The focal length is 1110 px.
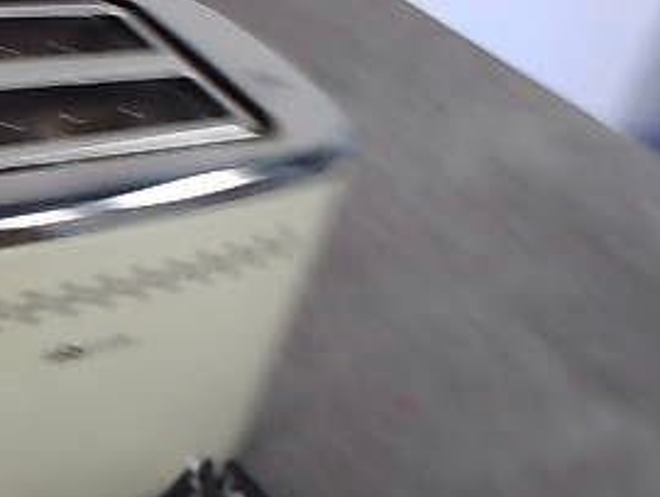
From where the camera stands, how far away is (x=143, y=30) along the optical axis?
43.8cm

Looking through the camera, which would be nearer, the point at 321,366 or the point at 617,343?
the point at 321,366

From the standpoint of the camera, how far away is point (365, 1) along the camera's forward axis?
1.10m

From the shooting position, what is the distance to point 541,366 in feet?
2.15

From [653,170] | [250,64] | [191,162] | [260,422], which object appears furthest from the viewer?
[653,170]

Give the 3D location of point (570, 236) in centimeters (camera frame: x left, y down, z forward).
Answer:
(-16.7, -0.8, 79.9)

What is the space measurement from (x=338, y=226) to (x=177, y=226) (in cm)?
37.5

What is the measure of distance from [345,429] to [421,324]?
117mm

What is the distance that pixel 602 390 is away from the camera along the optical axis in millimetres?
652

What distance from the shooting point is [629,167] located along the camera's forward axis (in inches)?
36.65

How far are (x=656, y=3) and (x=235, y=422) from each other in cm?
138.4

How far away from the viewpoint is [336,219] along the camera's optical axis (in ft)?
2.36

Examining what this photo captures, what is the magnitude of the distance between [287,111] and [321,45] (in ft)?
1.88

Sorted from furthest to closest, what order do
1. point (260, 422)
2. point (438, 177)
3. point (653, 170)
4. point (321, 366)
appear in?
point (653, 170), point (438, 177), point (321, 366), point (260, 422)

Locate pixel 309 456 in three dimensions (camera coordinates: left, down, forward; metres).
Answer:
(0.010, 0.099, 0.529)

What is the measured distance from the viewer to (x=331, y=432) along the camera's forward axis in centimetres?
54.8

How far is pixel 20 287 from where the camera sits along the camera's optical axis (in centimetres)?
31.5

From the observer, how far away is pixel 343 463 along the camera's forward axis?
0.53 metres

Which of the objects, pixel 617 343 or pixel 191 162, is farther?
pixel 617 343

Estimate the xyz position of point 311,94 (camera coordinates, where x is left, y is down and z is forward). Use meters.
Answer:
(0.007, -0.059, 0.430)

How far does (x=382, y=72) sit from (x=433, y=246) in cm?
27.1

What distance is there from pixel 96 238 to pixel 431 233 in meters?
0.44
